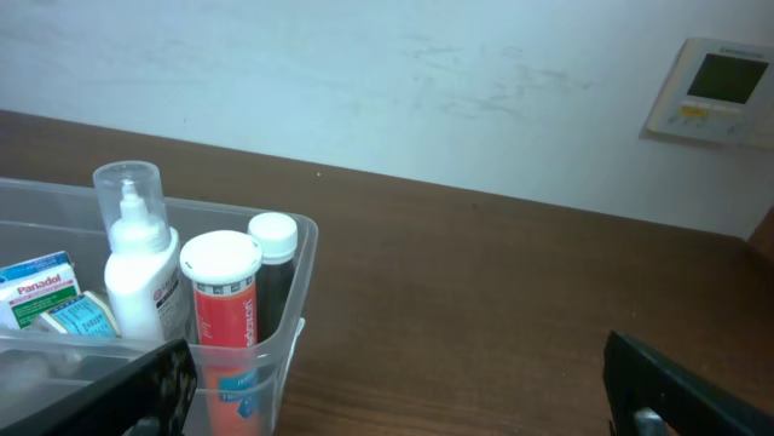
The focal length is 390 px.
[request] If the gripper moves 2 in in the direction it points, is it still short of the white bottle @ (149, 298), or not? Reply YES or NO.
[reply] YES
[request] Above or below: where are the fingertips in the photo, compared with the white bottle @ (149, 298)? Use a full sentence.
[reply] In the photo, the fingertips are below the white bottle @ (149, 298).
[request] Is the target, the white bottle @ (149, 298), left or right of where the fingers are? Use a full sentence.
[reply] The side of the gripper that the white bottle @ (149, 298) is on is the left.
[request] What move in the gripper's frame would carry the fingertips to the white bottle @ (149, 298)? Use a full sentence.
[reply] Measured from the fingertips in the gripper's own frame, the white bottle @ (149, 298) lies 5.1 in left, 2.3 in down and 4.0 in forward.
